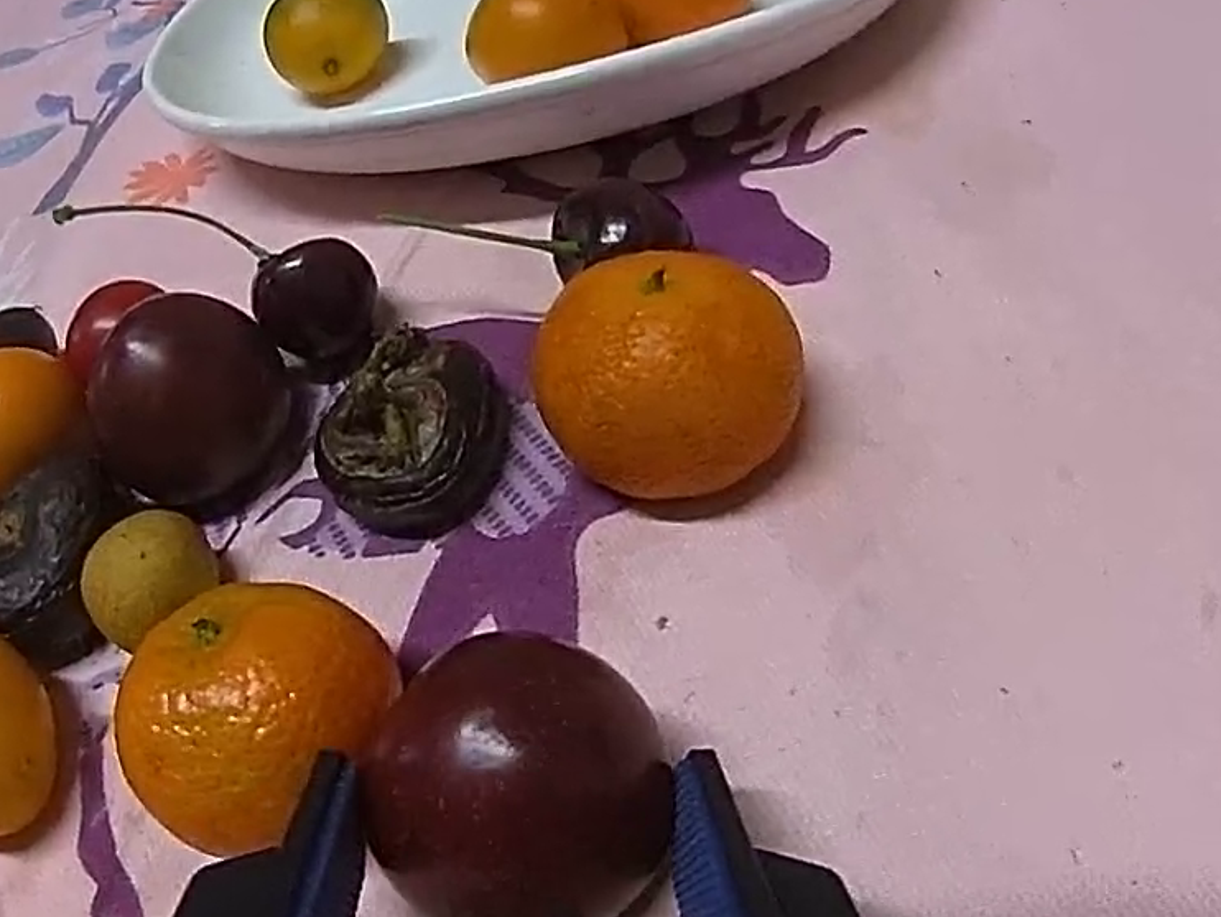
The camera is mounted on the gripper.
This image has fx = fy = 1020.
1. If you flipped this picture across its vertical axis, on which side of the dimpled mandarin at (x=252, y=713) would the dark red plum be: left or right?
left
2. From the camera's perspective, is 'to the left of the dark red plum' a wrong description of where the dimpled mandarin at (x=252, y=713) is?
no
